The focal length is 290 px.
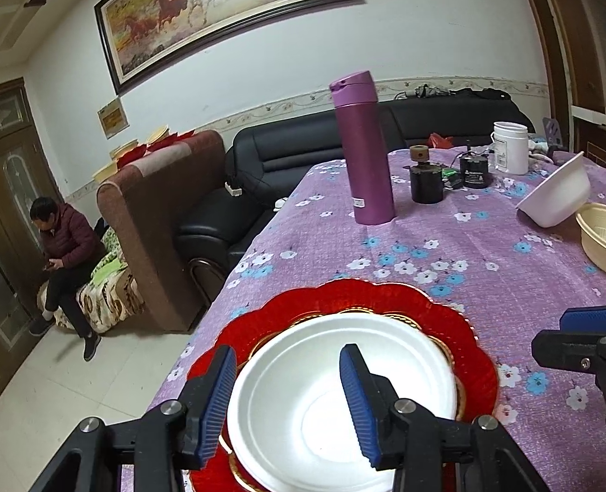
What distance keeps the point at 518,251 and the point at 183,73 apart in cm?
214.7

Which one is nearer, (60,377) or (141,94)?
(60,377)

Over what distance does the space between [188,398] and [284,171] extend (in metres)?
1.60

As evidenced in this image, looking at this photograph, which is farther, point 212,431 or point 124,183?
point 124,183

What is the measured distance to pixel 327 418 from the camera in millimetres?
175

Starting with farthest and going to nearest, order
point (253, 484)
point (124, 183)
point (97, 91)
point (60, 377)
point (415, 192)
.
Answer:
point (97, 91) → point (60, 377) → point (124, 183) → point (415, 192) → point (253, 484)

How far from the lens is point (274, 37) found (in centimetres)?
146.3

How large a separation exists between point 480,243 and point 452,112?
1.40 metres

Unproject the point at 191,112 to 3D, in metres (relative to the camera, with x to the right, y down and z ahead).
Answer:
(-0.784, -0.982, 1.803)

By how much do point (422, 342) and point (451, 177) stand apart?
0.43 metres

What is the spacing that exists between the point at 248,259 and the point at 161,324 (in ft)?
4.34

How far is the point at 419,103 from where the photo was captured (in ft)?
4.58

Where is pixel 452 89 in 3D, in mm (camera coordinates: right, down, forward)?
(941, -1007, 1427)

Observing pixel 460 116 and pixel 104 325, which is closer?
pixel 460 116

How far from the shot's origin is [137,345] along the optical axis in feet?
4.75

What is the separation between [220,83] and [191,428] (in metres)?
2.05

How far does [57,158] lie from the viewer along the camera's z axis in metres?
2.14

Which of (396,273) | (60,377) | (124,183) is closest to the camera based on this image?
(396,273)

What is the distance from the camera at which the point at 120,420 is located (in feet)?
3.22

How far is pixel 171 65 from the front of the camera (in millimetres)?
1608

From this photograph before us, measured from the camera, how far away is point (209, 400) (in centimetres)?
7.6

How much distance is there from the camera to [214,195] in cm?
161.5

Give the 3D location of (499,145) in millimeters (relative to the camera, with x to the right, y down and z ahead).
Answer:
(427, -232, 491)
